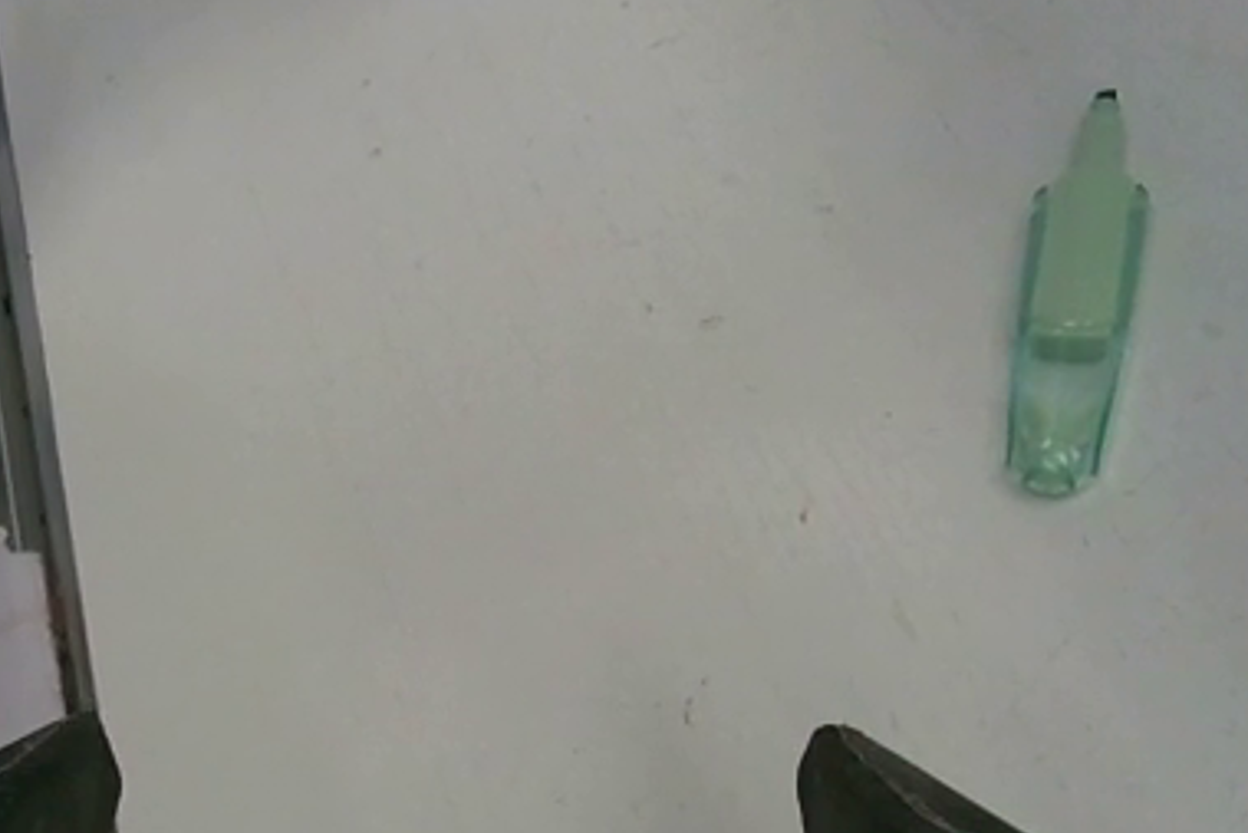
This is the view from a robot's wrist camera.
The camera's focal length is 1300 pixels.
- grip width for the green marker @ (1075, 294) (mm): 25
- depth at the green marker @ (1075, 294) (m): 0.31
